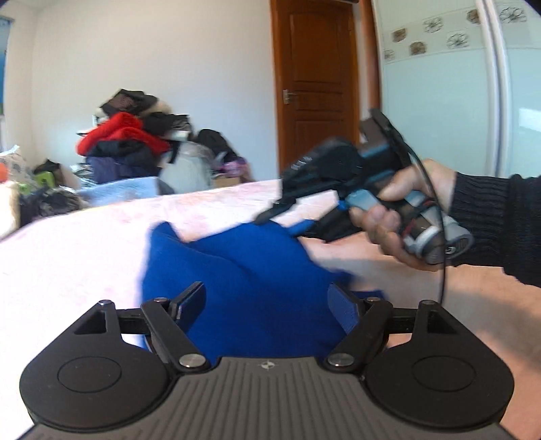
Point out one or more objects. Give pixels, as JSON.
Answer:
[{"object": "blue garment", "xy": [250, 271]}]

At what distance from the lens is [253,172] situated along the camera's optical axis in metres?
2.323

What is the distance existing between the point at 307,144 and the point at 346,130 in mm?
445

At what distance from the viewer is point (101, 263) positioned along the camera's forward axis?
1.030 feet

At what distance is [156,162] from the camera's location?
5.361ft

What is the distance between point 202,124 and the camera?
2058mm

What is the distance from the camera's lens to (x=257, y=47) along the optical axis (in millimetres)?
1881

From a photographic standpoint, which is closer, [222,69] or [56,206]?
[56,206]

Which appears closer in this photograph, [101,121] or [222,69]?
[101,121]

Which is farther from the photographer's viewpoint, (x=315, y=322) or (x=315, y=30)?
(x=315, y=30)

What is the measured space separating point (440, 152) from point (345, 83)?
1.612 meters

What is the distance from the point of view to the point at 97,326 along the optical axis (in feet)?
0.251

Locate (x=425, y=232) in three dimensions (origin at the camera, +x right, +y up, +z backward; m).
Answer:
(0.130, -0.006, -0.180)

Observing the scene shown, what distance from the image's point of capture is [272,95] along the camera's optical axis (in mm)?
2091

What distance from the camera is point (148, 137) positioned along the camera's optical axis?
1514mm

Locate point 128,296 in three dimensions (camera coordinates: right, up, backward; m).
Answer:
(-0.166, -0.085, -0.259)

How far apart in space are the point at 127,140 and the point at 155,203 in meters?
1.162

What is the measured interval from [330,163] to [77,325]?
8.84 inches
